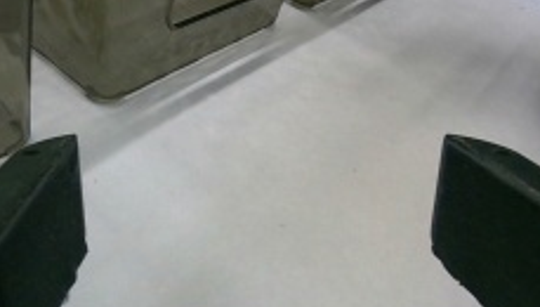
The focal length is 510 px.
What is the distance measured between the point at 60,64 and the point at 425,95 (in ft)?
0.702

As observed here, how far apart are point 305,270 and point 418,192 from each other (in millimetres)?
83

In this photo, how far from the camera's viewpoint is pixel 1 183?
0.257ft

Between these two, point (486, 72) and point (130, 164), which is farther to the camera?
point (486, 72)

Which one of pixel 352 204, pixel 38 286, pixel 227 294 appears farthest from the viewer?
pixel 352 204

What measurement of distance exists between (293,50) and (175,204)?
0.150 m

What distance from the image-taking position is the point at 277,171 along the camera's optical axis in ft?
0.768

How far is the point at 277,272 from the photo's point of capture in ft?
0.637

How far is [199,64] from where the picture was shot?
274 millimetres

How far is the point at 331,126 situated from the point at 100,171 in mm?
123

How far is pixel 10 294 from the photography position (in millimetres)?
68

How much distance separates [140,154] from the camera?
21.5cm

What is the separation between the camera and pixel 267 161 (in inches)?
9.31

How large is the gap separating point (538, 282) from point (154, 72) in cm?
19.9

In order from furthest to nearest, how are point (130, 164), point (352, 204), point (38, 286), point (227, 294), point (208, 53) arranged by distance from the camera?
point (208, 53), point (352, 204), point (130, 164), point (227, 294), point (38, 286)

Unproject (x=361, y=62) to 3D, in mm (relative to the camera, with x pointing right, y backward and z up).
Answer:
(57, -329, 58)

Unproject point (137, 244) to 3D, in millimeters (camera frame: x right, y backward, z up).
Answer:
(-48, -184, -33)

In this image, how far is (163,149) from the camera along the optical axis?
222 mm

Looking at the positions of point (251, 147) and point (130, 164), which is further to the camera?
point (251, 147)

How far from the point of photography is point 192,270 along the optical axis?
0.602ft

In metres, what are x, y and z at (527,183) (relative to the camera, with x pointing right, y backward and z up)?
(0.039, -0.084, -0.004)

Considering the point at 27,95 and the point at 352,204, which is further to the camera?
the point at 352,204

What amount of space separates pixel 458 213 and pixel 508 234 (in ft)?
0.038
